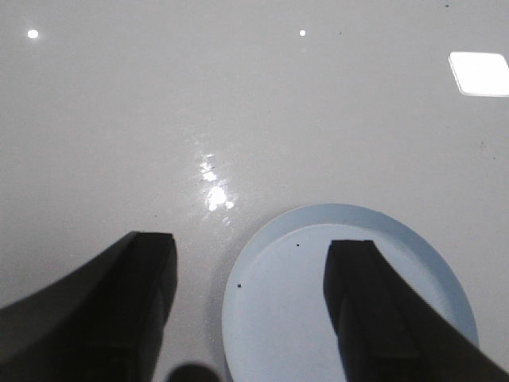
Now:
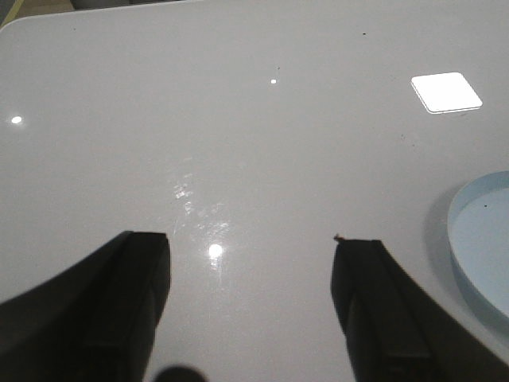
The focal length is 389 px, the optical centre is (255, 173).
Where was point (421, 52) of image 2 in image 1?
out of view
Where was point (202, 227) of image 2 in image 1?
[230, 222]
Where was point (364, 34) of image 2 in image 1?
[447, 6]
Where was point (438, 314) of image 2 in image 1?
on the gripper
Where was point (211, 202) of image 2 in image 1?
[244, 192]
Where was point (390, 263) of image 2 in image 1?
on the gripper
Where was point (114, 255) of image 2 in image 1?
on the gripper
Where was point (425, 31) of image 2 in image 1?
out of view
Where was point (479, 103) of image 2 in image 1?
out of view
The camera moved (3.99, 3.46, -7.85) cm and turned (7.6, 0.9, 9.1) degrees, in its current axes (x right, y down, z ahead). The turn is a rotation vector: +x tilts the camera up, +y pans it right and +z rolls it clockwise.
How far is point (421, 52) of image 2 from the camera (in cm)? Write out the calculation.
In image 1: out of view, so can't triangulate
Estimated depth ≈ 60.0 cm
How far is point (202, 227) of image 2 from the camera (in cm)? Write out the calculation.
In image 1: (230, 222)
Lens distortion: small
With the camera's turn undone = (230, 222) rotated by (-7.6, -0.9, -9.1) degrees = (236, 279)
Disparity in y = 279 - 227 = 52 px
Pixels from centre = 279 - 173 = 106 px
Depth = (focal length × move down - pixels from centre × move ahead) / disparity = (389 × 3.46 - 106 × (-7.85)) / 52 = (1345.94 - (-832.1)) / 52 = 2178.04 / 52 = 41.9 cm
